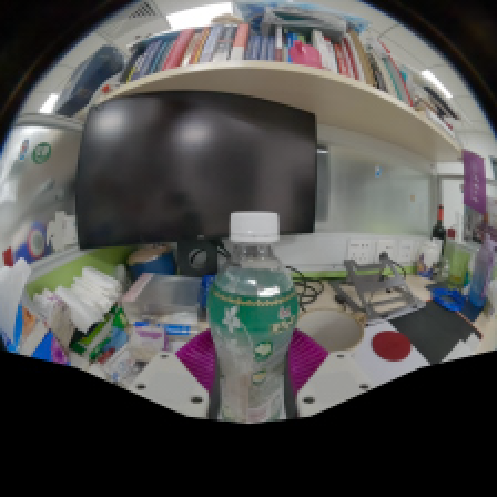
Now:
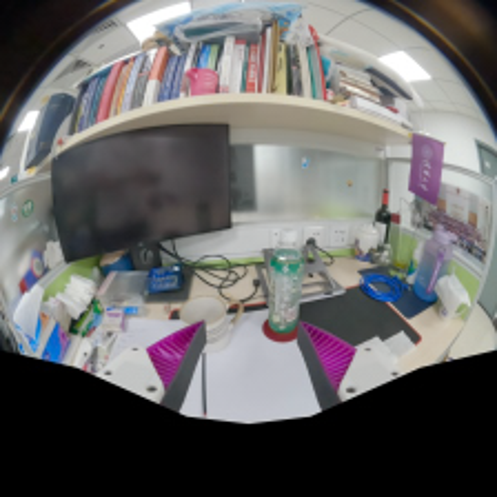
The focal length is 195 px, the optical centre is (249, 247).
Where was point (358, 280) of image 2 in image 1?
[429, 295]
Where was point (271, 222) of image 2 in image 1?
[347, 233]
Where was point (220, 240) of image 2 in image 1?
[292, 248]
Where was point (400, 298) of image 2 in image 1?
[463, 307]
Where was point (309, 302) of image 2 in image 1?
[399, 318]
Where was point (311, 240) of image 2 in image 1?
[384, 254]
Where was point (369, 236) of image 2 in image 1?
[432, 250]
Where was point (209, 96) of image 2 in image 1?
[315, 69]
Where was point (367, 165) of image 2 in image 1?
[423, 181]
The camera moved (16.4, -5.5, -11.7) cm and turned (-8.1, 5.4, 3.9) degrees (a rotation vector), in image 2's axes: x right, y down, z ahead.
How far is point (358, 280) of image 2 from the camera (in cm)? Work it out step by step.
Match in image 1: (429, 295)
Lens distortion: too large to triangulate
Estimated depth: about 55.2 cm
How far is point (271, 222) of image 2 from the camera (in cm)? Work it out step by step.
Match in image 1: (347, 233)
Lens distortion: too large to triangulate
Estimated depth: about 67.0 cm
